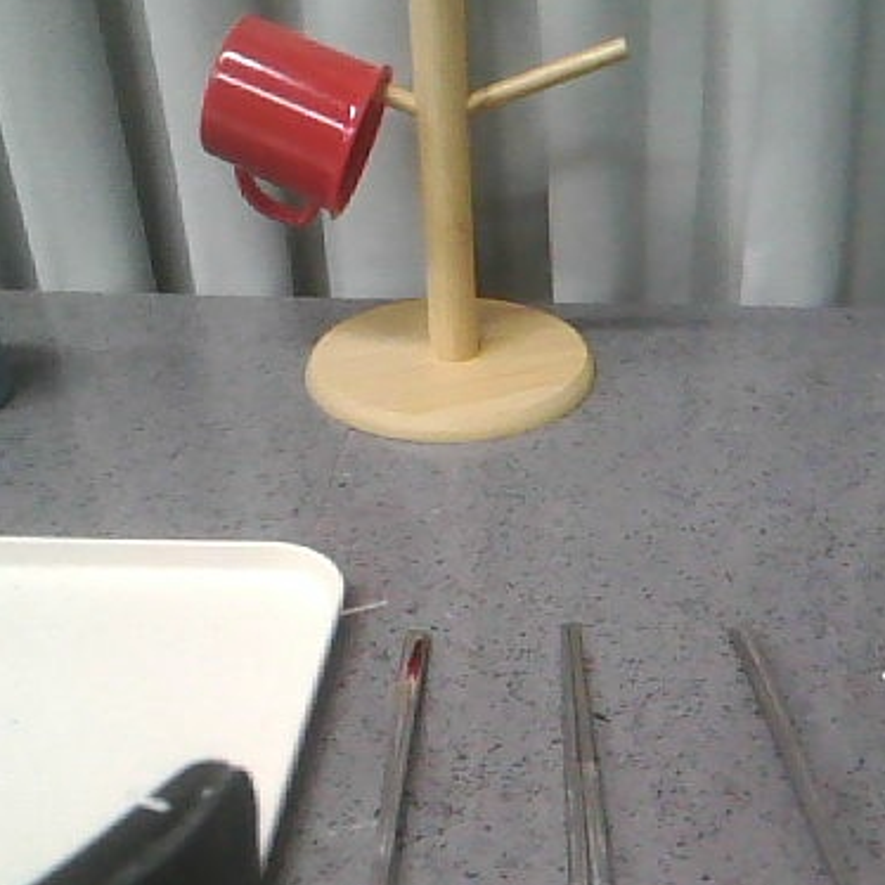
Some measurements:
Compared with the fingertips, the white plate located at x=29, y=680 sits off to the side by 20.3 cm left.
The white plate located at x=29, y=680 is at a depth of 41.3 cm.
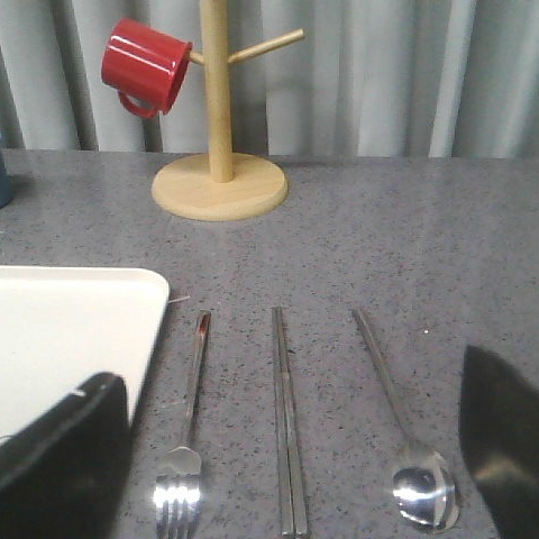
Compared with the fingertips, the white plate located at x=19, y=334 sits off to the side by 20.3 cm left.
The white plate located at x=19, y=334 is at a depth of 41.3 cm.
